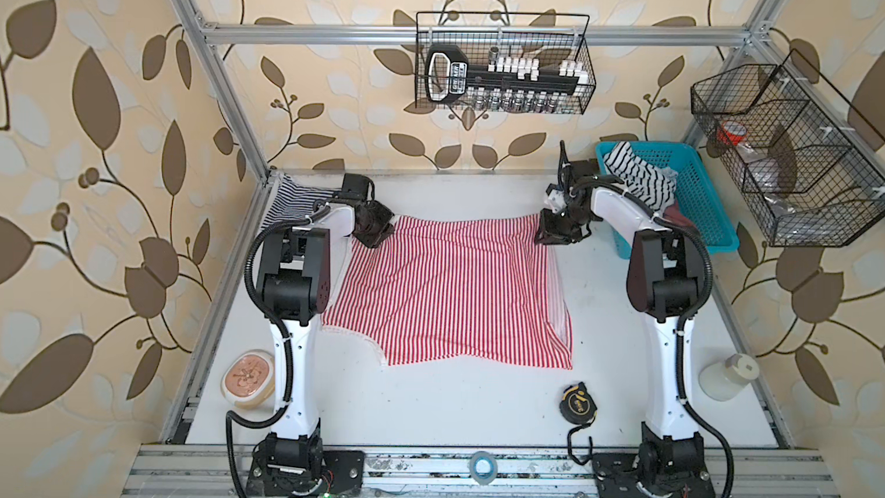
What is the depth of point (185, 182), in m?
0.911
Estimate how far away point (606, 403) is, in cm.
83.9
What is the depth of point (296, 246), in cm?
65.9
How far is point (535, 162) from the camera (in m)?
1.223
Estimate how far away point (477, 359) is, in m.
0.887
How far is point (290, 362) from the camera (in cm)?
62.5
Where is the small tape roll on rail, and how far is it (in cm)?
(482, 461), 76.8 cm
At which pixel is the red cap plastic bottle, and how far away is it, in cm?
(757, 158), 70.7 cm
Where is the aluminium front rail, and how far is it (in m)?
(753, 474), 0.767 m
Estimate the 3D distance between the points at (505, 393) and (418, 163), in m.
0.666
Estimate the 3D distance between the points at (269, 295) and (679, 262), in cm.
62.4
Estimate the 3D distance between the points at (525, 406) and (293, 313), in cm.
48.6
